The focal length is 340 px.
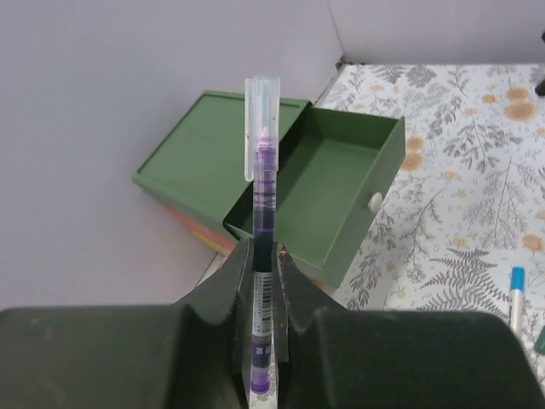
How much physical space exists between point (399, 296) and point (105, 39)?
0.500 meters

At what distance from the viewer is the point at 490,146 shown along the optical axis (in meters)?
0.513

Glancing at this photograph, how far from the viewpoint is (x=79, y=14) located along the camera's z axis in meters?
0.377

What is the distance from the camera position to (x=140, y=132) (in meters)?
0.470

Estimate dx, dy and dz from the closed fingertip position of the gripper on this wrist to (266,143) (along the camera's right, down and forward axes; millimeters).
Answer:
(1, -45, -6)

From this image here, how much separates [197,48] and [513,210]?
0.509 m

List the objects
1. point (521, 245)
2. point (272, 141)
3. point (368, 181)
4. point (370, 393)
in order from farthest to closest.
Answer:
point (521, 245) → point (368, 181) → point (272, 141) → point (370, 393)

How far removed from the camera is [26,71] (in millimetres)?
353

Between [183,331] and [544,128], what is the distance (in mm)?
636

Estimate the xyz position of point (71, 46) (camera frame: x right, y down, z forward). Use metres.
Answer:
(-0.223, -0.185, 0.378)

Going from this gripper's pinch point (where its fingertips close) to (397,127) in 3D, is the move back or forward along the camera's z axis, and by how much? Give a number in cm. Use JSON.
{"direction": "forward", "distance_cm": 18.9}

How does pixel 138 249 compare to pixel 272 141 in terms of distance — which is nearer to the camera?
pixel 272 141

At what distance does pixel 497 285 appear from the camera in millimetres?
407

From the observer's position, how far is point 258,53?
610 millimetres

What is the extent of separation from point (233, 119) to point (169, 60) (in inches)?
5.37

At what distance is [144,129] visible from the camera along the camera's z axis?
1.554ft

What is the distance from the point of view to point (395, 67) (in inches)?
27.61

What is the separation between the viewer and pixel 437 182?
1.694 feet

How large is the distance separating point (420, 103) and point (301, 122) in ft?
1.021

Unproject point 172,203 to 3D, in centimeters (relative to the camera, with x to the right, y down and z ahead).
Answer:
(-12.1, -0.6, 43.4)

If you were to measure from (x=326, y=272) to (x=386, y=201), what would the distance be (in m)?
0.281

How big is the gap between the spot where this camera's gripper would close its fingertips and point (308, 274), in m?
0.189

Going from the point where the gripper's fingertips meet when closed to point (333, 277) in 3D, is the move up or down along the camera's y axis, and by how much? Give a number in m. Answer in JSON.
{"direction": "down", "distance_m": 0.049}

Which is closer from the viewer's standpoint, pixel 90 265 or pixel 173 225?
pixel 90 265

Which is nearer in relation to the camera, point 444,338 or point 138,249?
point 444,338

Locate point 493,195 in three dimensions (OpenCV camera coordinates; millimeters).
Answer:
(324, -17, 470)

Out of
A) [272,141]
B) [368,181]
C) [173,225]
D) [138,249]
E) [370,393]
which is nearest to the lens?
[370,393]
